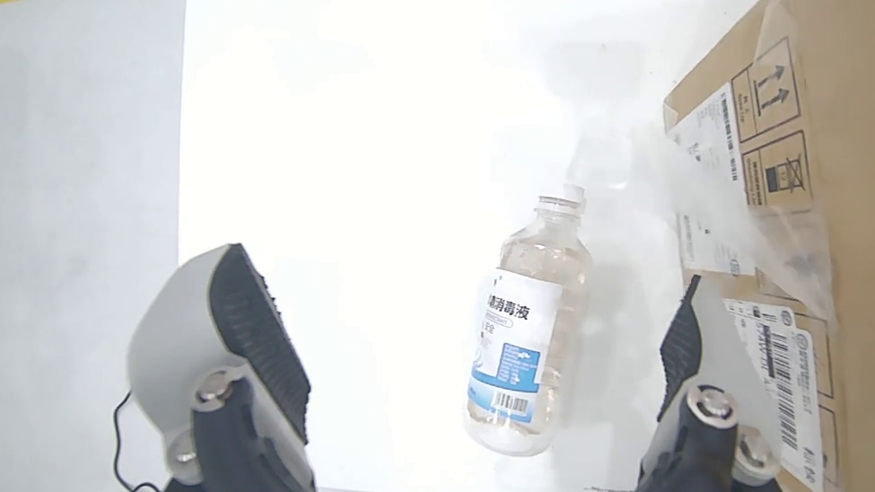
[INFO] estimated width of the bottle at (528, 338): 0.063 m
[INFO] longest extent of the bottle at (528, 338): 0.175 m
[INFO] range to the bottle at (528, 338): 0.264 m
